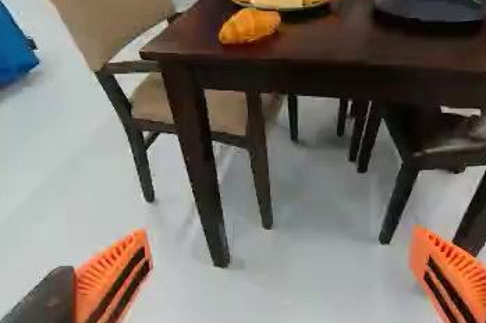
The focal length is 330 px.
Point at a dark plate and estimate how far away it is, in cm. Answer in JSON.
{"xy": [429, 4], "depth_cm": 77.9}
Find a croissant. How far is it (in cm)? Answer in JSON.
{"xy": [247, 25], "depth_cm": 59.7}
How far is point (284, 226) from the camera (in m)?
1.175
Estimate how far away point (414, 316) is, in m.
0.929
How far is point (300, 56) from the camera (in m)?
0.567
